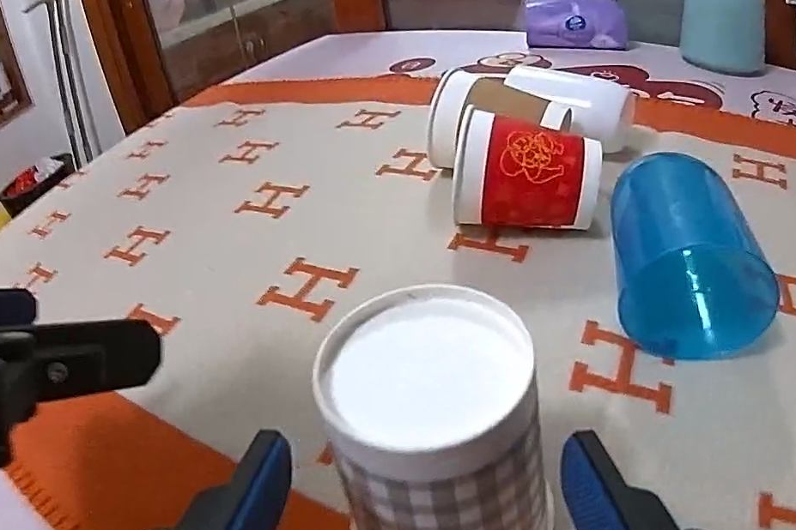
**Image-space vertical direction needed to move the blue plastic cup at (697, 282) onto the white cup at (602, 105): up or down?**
up

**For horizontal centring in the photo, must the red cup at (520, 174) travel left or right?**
left

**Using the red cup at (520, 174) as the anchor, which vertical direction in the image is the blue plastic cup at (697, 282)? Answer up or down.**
down

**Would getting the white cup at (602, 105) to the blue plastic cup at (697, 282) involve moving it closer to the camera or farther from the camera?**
closer

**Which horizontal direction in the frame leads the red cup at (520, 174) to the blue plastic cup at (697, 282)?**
right

